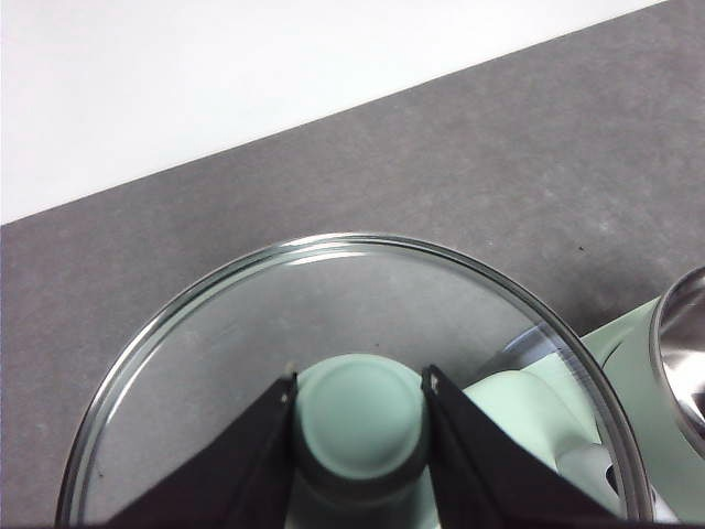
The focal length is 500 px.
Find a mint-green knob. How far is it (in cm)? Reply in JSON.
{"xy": [360, 423], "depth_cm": 10.2}
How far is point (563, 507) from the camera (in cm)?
6.8
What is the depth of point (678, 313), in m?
0.292
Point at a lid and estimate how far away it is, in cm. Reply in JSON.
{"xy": [432, 319], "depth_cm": 38.3}
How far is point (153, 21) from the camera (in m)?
0.422
